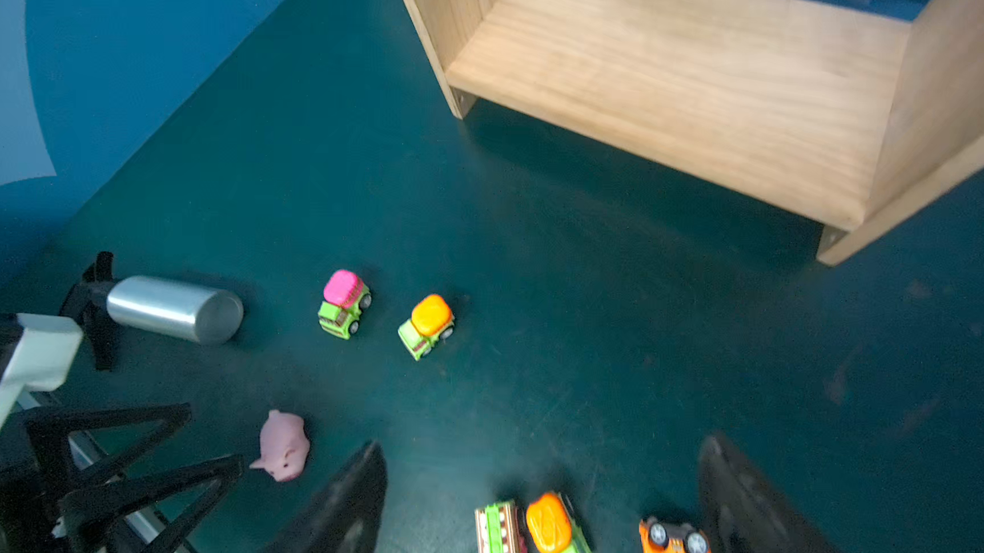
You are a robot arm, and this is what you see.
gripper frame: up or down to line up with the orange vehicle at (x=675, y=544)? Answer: Down.
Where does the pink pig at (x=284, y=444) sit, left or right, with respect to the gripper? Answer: Left.
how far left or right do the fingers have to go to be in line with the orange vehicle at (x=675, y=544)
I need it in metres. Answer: 0.092 m to the right.
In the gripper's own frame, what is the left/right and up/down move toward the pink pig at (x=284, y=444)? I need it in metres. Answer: 0.192 m to the left, 0.181 m down.
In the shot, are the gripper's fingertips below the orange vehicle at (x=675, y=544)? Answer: No.
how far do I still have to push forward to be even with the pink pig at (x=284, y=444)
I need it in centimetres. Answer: 14.1 cm.
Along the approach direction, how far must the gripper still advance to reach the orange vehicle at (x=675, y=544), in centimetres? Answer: 7.3 cm.
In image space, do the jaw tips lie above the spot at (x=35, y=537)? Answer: Yes.
